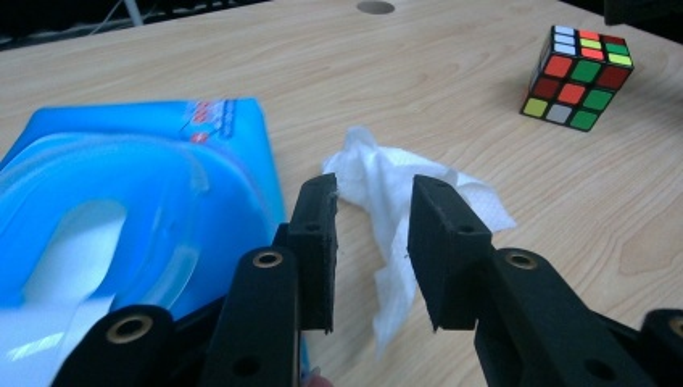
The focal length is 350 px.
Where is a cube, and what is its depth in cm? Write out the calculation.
Pixel: (583, 68)
Endpoints: (566, 125), (594, 32)
Size in pixels = √((594 − 566)² + (125 − 32)²) = 97 px
Real size ≈ 7.4 cm
Distance = focal length × real size / size in pixels = 350 × 7.4 / 97 = 26.7 cm
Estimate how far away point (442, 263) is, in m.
0.08
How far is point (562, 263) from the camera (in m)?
0.20
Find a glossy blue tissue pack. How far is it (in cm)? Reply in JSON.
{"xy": [140, 195], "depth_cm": 13.3}
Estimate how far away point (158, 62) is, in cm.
34.0
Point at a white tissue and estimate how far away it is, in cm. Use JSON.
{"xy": [376, 170], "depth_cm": 19.9}
